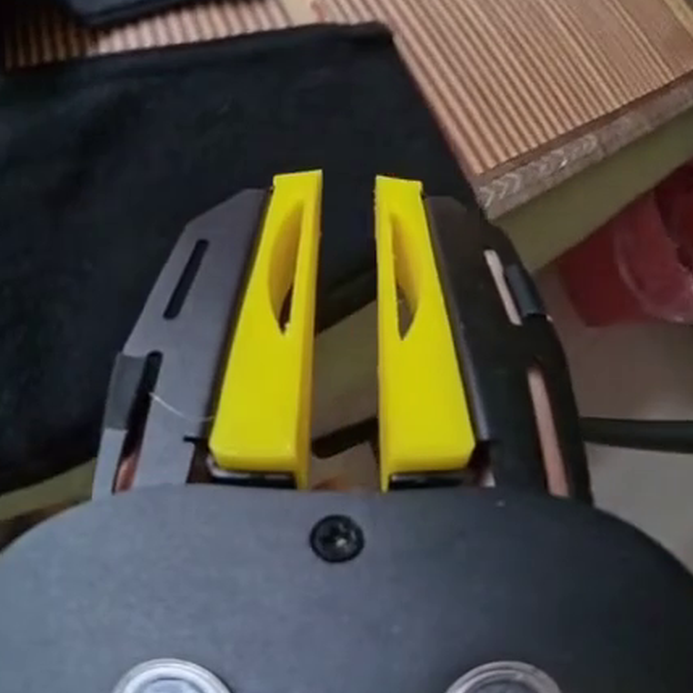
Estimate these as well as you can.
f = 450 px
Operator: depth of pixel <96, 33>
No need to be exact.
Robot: 0.25 m
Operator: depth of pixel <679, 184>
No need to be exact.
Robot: 0.69 m
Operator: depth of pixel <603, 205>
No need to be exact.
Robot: 0.36 m
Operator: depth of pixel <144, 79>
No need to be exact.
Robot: 0.25 m
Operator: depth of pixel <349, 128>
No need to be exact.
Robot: 0.27 m
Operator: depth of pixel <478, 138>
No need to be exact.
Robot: 0.29 m
